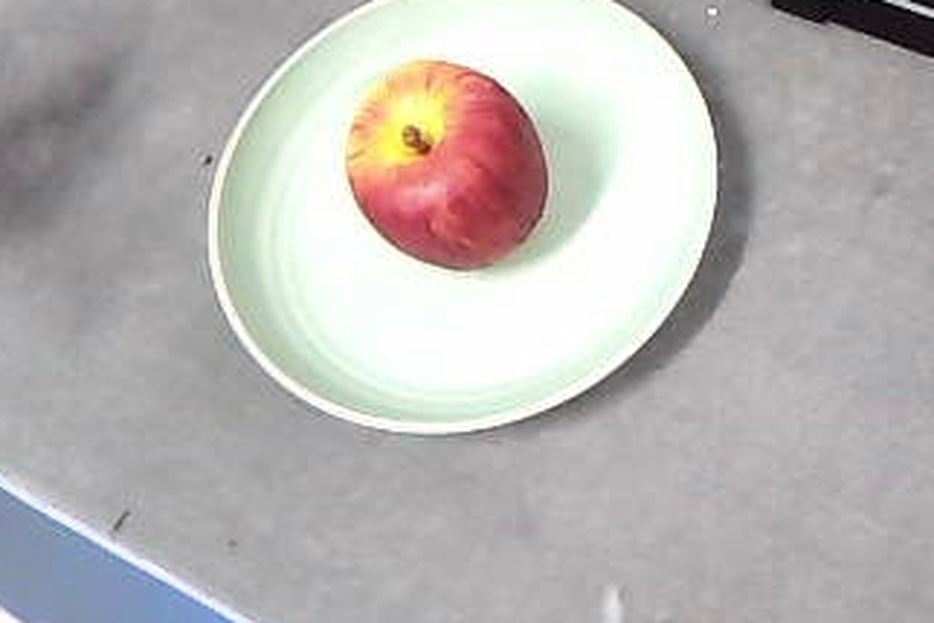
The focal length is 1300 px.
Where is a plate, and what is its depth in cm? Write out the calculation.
Location: (587, 236)
Edges: (210, 205), (715, 205)
Size in the image = 715 − 210 = 505 px
True size ≈ 19.7 cm
Depth = focal length × true size ÷ size in the image = 1300 × 19.7 ÷ 505 = 50.7 cm
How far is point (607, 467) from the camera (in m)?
0.476
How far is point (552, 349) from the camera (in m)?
0.493
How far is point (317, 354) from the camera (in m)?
0.498
